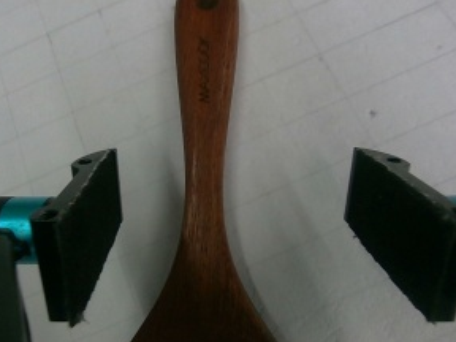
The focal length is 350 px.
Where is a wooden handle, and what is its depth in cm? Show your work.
Location: (206, 16)
Opposite edges: (181, 104), (230, 104)
Size in the image = 230 − 181 = 49 px
Actual size ≈ 1.7 cm
Depth = focal length × actual size / size in the image = 350 × 1.7 / 49 = 12.1 cm
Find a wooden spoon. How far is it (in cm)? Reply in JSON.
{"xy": [203, 315], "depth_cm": 8.4}
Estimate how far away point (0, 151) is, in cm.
13.5
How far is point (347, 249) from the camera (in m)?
0.11
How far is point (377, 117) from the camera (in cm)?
11.9
